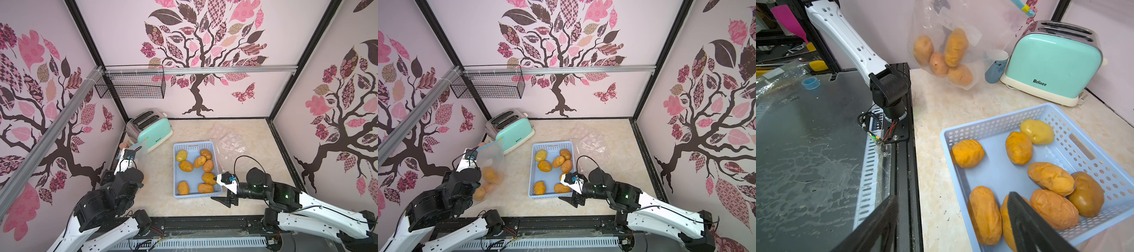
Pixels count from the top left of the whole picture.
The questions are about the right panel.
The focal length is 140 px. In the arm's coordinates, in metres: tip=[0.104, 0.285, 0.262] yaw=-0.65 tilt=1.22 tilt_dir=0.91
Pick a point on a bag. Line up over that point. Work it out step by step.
Bag: at (945, 57)
Going straight down, the gripper lands at: (948, 242)
Offset right in the image: about -0.023 m
Offset up in the image: about 0.398 m
Image right, in the arm's axes = (cos(yaw), sin(yaw)) = (cos(-0.65), sin(-0.65)) = (0.796, -0.605)
Image up, in the arm's axes = (-sin(yaw), cos(yaw)) = (0.605, 0.796)
Move = offset right * image right + offset up * image up = -0.023 * (0.796, -0.605) + 0.398 * (0.605, 0.796) = (0.222, 0.331) m
Target = tip + move = (0.104, 0.285) + (0.222, 0.331) = (0.326, 0.616) m
Length of the move = sqrt(0.222^2 + 0.331^2) = 0.399 m
Lined up before the move (within 0.02 m)? 0.399 >= 0.02, so no
